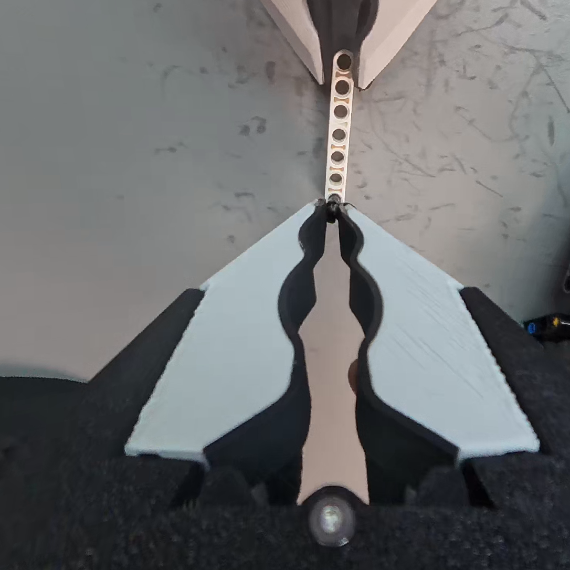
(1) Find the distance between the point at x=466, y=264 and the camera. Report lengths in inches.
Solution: Estimated at 6.7 inches.
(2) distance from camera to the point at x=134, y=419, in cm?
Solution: 7.3 centimeters or so.
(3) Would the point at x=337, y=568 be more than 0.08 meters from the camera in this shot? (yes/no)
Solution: no
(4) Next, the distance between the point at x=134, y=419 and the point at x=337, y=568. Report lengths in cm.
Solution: 3.9 centimeters
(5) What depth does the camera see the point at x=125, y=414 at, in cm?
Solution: 7.4 centimeters or so.
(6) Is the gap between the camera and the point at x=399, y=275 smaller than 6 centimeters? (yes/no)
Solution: no
